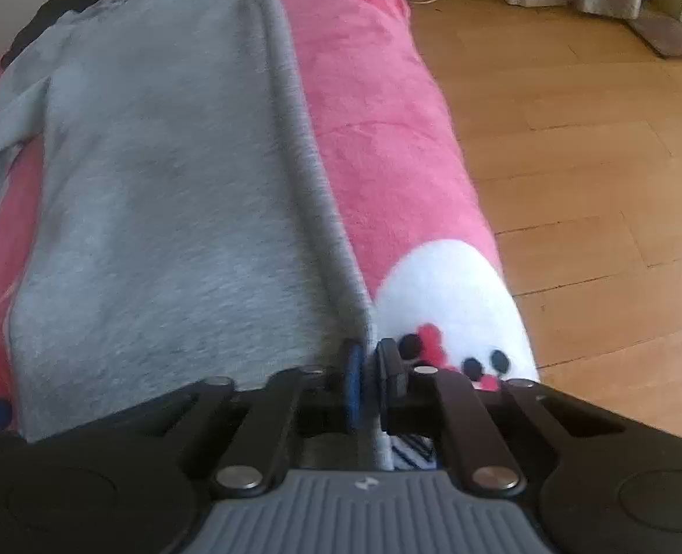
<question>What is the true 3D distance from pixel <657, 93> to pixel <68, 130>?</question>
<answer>126.3 centimetres</answer>
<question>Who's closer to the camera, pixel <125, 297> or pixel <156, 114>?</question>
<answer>Pixel <125, 297></answer>
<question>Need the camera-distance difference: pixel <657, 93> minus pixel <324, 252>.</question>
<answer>69.9 centimetres</answer>
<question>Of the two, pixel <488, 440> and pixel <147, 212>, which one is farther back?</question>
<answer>Pixel <147, 212></answer>
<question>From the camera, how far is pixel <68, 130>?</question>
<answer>27.7 centimetres</answer>
